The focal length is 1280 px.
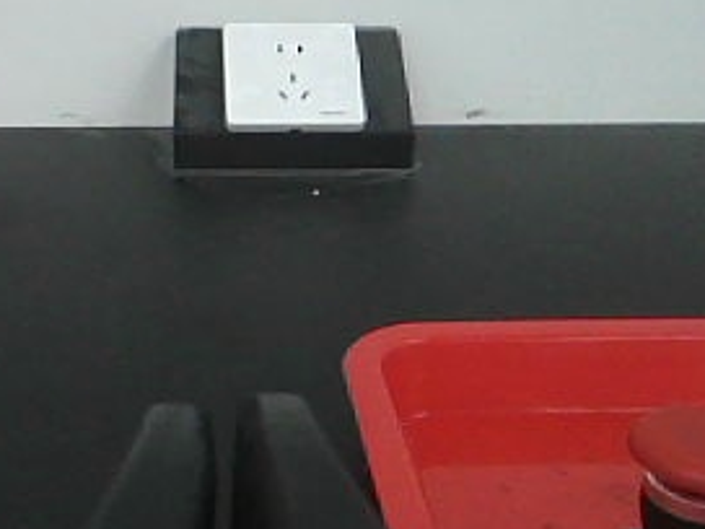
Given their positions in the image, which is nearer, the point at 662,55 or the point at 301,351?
the point at 301,351

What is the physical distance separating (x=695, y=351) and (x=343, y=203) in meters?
0.263

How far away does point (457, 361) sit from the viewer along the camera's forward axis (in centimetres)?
51.2

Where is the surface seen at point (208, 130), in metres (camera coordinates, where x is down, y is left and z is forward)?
(-0.081, 0.086, 0.765)

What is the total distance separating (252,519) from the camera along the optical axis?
101 mm

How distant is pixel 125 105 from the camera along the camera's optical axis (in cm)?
84.6

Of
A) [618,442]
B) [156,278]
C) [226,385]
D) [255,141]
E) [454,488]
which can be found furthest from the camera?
[255,141]

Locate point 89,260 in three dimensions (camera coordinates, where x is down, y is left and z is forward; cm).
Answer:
(-0.2, 13.4, 64.9)

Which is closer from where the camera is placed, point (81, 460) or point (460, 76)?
point (81, 460)

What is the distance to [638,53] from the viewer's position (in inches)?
34.37

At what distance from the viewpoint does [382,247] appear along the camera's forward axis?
0.678m

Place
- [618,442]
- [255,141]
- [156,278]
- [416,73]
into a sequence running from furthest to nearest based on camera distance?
[416,73] → [255,141] → [156,278] → [618,442]

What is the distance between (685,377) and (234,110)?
348 millimetres

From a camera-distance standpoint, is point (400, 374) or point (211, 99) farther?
point (211, 99)

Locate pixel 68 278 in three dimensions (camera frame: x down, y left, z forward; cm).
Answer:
(0.7, 14.0, 62.8)

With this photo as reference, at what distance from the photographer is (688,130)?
87.6 centimetres

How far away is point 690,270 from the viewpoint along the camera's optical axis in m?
0.668

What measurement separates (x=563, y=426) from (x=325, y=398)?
0.094 m

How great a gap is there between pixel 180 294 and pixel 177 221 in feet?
0.309

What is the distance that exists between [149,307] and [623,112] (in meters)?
0.421

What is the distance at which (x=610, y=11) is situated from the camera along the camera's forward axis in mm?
859

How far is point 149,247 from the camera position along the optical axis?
666mm

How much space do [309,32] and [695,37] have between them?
26.1 centimetres
